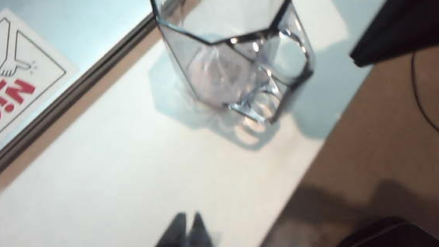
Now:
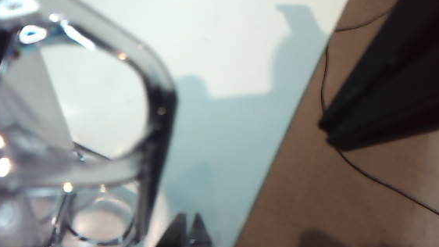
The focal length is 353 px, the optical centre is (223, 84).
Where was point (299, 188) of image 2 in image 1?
[380, 143]
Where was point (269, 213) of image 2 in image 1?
[349, 161]
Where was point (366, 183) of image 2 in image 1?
out of view
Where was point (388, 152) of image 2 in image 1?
out of view
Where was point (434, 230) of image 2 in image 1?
out of view
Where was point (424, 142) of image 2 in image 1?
out of view
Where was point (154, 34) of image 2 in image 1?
out of view
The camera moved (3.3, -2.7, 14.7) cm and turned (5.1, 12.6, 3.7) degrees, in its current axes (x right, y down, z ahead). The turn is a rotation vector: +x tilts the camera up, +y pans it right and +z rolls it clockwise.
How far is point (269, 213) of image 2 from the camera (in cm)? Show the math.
In image 1: (349, 161)
Lens distortion: small
With the camera's turn undone = (349, 161) rotated by (-5.1, -12.6, -3.7) degrees = (274, 184)
Disparity in y = 184 - 213 = -29 px
Pixels from centre = 184 - 84 = 100 px
Depth = (focal length × move down - pixels from centre × move ahead) / disparity = (353 × (-2.7) - 100 × 14.7) / (-29) = (-953.1 - 1470) / (-29) = -2423.1 / (-29) = 83.6 cm
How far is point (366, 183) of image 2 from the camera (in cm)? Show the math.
In image 1: out of view, so can't triangulate
Estimated depth ≈ 91.4 cm
